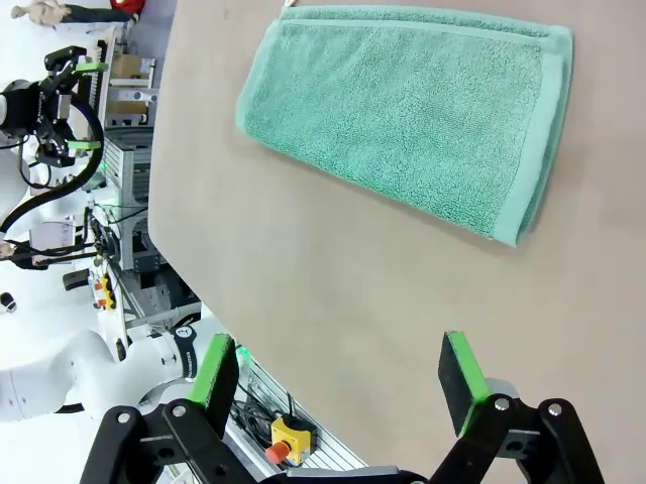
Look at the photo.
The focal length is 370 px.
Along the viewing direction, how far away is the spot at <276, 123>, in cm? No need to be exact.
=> 41 cm
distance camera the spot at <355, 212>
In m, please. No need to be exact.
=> 0.36 m
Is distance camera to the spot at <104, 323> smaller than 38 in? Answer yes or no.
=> no
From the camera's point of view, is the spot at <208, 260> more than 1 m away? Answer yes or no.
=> no
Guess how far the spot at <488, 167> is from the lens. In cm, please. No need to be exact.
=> 26 cm
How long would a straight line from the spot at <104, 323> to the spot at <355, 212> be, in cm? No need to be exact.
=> 204 cm
